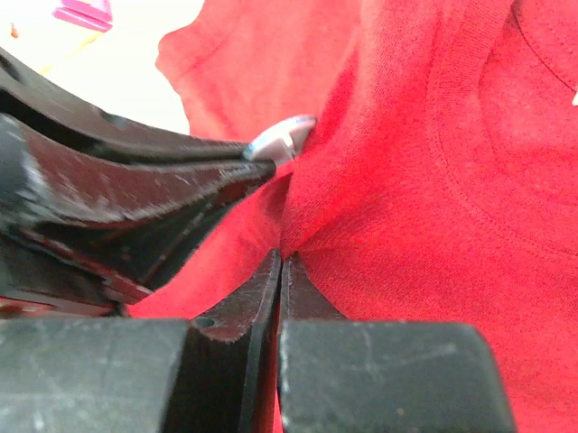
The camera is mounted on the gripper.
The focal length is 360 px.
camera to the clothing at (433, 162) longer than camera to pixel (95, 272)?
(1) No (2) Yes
2
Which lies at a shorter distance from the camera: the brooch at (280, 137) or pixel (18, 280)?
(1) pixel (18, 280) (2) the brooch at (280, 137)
1
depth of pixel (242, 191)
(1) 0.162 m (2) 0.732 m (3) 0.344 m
1
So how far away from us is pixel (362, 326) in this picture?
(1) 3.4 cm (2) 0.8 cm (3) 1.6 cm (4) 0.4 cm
1
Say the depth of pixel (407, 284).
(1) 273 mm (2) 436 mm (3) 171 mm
3
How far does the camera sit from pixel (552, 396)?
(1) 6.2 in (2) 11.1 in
1
